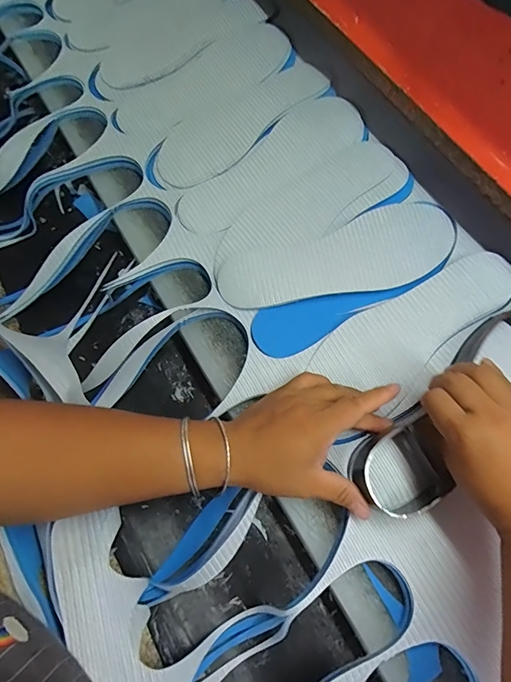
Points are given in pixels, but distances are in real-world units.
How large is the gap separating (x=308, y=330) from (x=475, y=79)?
279mm

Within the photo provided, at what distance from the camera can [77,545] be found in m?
0.318

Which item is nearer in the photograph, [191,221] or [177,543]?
[177,543]

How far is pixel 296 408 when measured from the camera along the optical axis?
13.16 inches

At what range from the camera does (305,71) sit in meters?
0.555

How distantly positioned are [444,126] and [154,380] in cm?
40.1

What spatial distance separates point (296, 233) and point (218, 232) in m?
0.084

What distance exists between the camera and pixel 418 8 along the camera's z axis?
39.0cm

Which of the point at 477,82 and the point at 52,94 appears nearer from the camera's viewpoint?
the point at 477,82

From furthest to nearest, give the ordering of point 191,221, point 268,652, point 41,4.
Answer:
point 41,4, point 191,221, point 268,652

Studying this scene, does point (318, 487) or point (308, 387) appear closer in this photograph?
point (318, 487)

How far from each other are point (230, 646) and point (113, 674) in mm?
99

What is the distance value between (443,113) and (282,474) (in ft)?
1.270

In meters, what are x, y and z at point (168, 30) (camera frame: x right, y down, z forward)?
(-0.125, -0.446, 0.579)

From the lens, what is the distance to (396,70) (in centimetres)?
42.6

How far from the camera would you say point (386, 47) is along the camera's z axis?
16.82 inches

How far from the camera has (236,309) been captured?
41.4cm

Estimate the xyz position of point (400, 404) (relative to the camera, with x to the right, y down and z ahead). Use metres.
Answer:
(0.138, 0.060, 0.382)

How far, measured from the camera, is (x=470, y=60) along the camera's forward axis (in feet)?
1.216

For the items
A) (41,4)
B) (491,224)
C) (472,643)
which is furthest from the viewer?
(41,4)

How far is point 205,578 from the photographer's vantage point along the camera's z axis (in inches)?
12.69

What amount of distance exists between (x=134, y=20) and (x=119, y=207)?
0.299 m

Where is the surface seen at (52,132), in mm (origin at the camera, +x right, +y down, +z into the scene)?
(-260, -267, 513)
